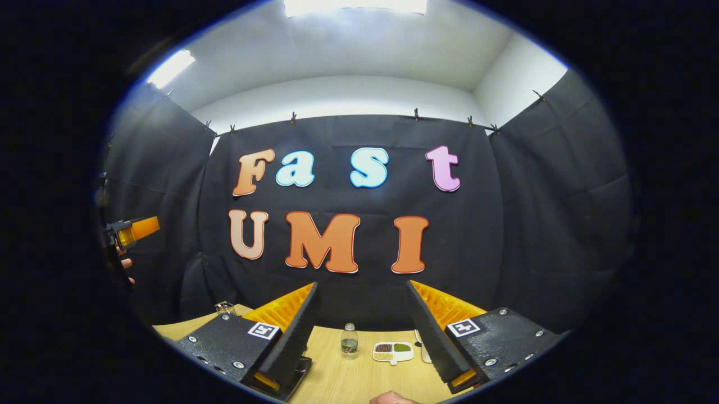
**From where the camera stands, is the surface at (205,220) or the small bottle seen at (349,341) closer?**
the small bottle seen at (349,341)

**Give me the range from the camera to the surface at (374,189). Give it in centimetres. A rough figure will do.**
around 79 cm

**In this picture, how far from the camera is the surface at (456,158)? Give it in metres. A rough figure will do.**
around 0.78 m

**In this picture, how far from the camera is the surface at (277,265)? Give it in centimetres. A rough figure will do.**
around 81 cm

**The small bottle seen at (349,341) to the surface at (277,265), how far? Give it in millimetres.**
around 533 mm

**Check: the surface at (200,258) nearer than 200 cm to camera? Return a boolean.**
true

